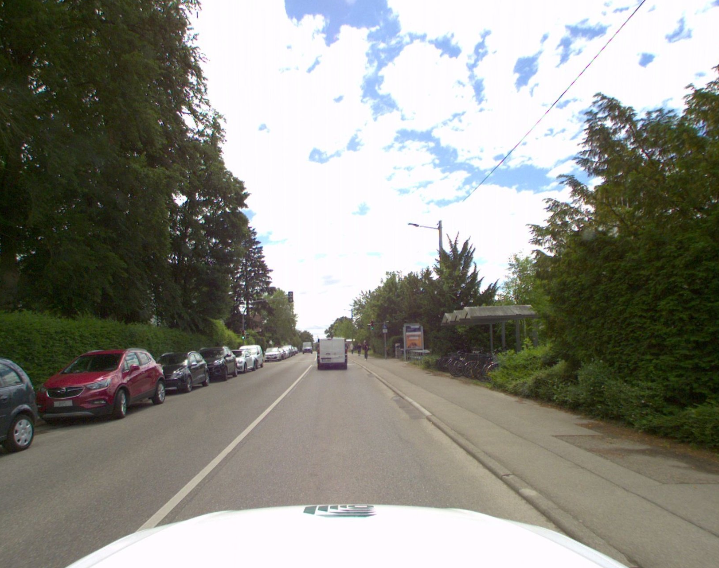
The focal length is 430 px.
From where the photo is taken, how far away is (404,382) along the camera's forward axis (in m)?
15.9

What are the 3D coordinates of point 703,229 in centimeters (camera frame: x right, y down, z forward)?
(460, -68, 624)

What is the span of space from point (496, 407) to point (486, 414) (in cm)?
104

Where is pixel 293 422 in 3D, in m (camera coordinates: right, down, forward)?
(-1.28, 2.65, 7.97)

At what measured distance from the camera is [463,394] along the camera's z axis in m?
11.6

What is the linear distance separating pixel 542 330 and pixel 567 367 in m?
1.06

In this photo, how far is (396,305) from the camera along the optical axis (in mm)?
43263

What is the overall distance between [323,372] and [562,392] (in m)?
14.4

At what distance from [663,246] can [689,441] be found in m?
2.71

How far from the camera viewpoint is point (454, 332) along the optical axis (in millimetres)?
22191

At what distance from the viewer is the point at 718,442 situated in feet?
18.4

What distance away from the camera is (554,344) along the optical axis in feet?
32.9

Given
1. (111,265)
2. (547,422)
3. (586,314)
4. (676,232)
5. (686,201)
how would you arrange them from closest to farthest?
(686,201) → (676,232) → (547,422) → (586,314) → (111,265)

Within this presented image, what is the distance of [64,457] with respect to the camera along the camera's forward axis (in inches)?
226

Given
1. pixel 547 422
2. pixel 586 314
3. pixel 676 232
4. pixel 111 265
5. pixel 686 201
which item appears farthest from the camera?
pixel 111 265

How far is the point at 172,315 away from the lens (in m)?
26.1

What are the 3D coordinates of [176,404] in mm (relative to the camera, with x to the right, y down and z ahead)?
(-5094, 3304, 11321)

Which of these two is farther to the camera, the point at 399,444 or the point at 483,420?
the point at 483,420

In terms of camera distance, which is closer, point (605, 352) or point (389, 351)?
point (605, 352)

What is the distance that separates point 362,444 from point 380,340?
40611 mm

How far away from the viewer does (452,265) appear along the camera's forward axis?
2370 centimetres

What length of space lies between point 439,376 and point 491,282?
6256mm

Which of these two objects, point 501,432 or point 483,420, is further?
point 483,420
